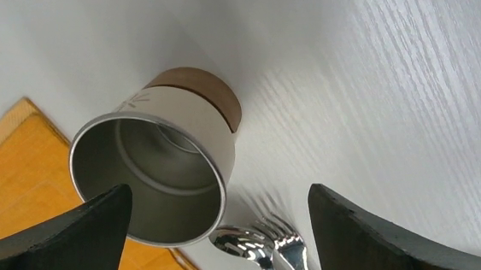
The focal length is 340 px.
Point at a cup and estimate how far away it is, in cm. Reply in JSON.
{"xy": [165, 143], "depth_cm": 23.5}
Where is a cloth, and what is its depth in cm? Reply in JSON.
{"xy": [15, 173], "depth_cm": 29.0}
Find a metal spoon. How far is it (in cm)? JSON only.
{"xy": [245, 243], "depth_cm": 25.2}
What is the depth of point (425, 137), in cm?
19.8
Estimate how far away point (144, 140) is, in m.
0.218
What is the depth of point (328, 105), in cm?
20.1
